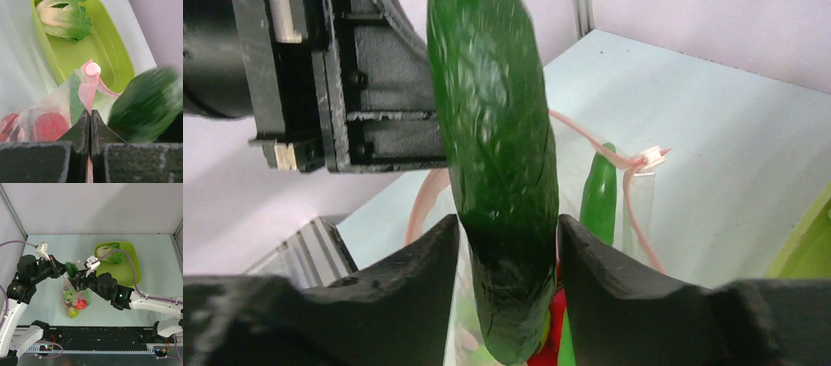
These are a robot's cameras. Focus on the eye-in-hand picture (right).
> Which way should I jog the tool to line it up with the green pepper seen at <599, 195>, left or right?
Right.
